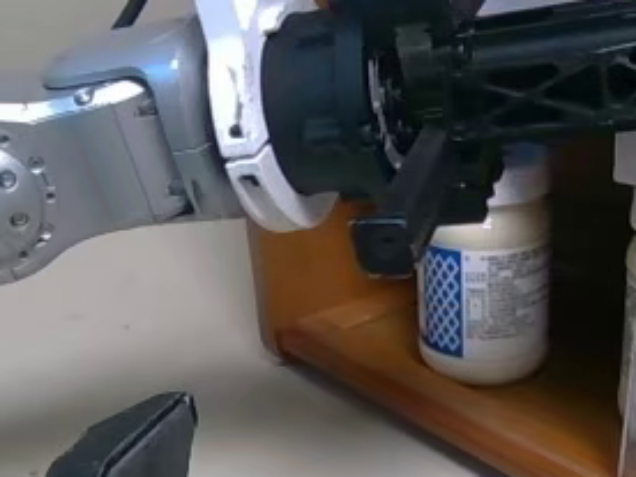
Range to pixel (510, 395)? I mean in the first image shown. 0.345 meters.
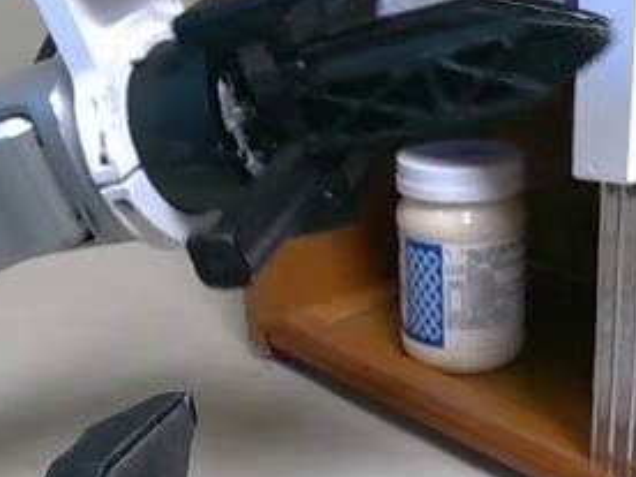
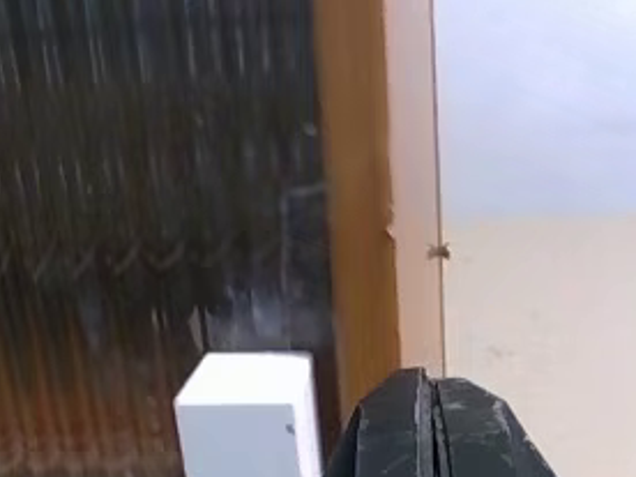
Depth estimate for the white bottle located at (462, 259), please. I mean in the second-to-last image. About 0.359 meters from the camera.
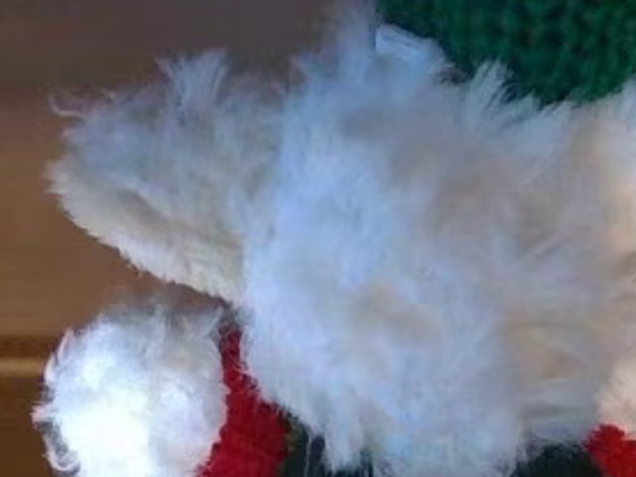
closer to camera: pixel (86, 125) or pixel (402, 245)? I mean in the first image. Closer: pixel (402, 245)
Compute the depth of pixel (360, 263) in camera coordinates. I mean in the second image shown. 0.480 meters, roughly.
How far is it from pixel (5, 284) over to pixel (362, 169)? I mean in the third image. About 0.070 meters.
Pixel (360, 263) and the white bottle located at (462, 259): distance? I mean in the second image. Best guess: 0.126 meters.
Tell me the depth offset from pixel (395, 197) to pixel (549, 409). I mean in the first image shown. Roughly 0.137 meters farther from the camera.
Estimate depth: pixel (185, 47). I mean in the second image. It's about 0.229 meters away.
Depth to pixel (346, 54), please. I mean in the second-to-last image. 0.143 meters.
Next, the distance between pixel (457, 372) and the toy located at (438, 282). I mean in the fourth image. 0.008 meters
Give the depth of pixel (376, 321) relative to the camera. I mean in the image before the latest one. I'd estimate 0.133 meters.
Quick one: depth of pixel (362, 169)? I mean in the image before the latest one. It's about 0.143 meters away.
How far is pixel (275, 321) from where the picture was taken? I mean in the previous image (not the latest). It's 0.152 meters away.
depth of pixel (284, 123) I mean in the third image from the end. Looks like 0.227 meters.
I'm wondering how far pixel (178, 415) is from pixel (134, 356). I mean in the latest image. approx 0.009 meters
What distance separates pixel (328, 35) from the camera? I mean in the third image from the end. Around 0.229 meters.
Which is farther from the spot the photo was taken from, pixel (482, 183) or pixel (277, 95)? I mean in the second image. Pixel (482, 183) is the farther one.
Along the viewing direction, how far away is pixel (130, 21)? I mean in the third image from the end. 0.245 meters or so.
